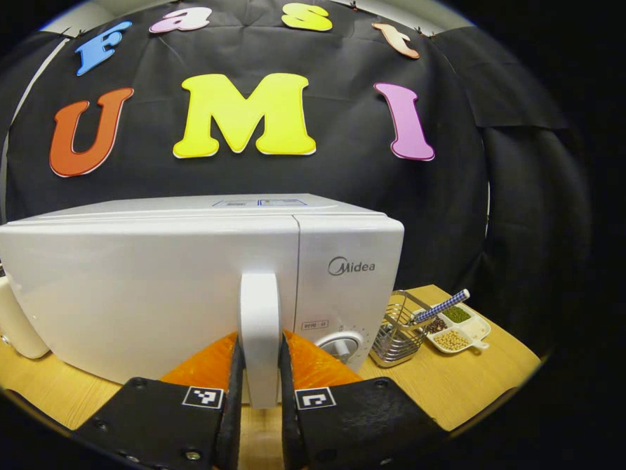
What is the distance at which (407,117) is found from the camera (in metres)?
0.551

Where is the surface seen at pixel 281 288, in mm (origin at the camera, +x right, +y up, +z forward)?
(-18, -36, 129)

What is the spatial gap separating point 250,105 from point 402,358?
2.177 ft

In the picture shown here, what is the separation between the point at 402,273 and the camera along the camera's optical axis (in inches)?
24.87

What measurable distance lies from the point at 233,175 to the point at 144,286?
0.429 metres

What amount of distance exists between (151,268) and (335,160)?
0.521 meters

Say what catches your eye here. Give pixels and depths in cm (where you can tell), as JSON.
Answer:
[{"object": "small wire metal basket", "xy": [400, 331]}, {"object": "pale wooden counter", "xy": [453, 391]}, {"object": "cream-white toaster-like appliance", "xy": [7, 310]}, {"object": "glossy white box-shaped microwave oven", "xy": [158, 286], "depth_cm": 10.9}]

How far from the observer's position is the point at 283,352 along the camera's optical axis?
0.113m

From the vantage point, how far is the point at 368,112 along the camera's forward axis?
53.4 centimetres

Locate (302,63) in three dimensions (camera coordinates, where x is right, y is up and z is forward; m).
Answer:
(0.005, 0.556, 0.466)

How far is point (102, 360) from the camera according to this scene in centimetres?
10.7

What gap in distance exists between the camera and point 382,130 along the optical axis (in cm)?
55.0

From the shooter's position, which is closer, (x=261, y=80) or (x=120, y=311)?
(x=120, y=311)

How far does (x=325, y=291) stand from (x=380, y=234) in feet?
0.174

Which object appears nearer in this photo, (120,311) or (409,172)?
(120,311)

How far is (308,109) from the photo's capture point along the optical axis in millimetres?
501

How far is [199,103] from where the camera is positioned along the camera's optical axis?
41.4 cm

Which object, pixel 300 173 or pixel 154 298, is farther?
pixel 300 173
